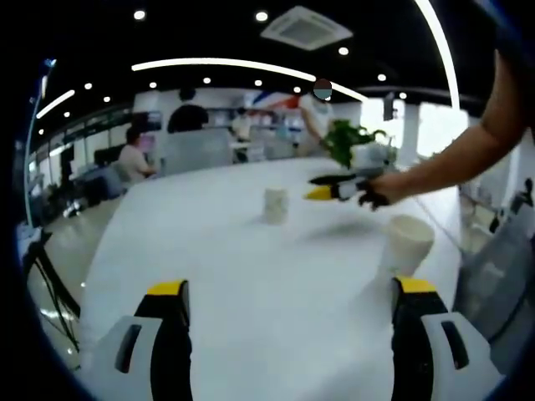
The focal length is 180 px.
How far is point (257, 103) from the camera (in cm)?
500.8
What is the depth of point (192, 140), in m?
0.937
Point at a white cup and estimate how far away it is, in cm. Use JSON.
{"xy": [276, 198], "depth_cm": 39.6}
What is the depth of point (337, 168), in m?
1.113
